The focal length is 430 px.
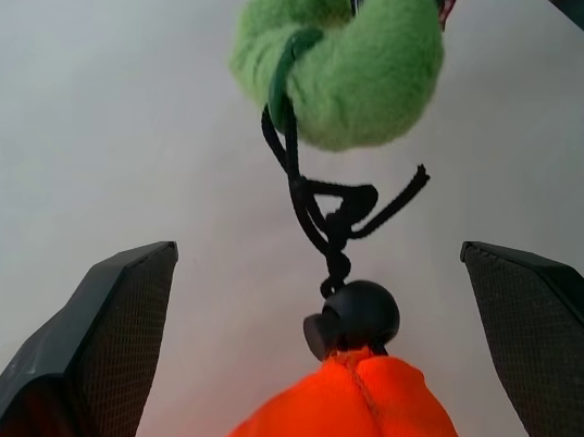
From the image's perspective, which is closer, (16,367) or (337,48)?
(16,367)

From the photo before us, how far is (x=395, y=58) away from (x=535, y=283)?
51 mm

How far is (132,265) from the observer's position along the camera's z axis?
0.258ft

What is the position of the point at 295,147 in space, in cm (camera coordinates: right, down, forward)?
(0.1, -1.6, 9.7)

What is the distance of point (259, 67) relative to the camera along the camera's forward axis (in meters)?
0.100

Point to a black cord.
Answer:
(313,208)

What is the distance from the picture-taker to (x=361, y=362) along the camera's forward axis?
95 mm

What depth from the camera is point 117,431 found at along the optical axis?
0.067m

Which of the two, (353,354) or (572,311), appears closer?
(572,311)

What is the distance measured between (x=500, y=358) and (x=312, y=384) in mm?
41

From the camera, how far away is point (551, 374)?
0.072 meters

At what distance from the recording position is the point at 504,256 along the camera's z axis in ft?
0.293

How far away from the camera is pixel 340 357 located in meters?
0.105

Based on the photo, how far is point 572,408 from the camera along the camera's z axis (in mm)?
67

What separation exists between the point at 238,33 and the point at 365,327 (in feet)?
0.272

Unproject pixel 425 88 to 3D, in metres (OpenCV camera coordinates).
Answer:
(0.028, -0.027, 0.090)

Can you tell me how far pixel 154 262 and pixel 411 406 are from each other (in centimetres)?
6.1
